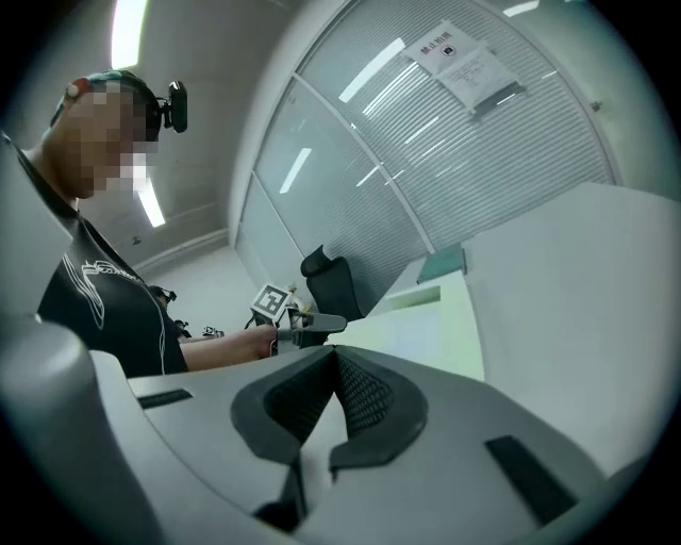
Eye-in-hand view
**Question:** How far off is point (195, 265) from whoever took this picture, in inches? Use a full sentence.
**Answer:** Point (195, 265) lies at roughly 113.6 in from the camera.

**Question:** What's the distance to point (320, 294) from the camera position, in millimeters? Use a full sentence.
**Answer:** Along the camera's viewing axis, point (320, 294) is 1319 mm out.

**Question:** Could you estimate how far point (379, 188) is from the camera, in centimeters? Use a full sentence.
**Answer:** Along the camera's viewing axis, point (379, 188) is 87.1 cm out.

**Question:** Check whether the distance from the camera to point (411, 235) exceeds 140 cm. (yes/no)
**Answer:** no

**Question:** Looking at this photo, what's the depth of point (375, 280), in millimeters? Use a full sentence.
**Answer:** Seen from the camera, point (375, 280) lies at a depth of 1189 mm.

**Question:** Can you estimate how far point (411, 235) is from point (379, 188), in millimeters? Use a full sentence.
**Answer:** Taking depth into account, point (379, 188) and point (411, 235) are 332 mm apart.

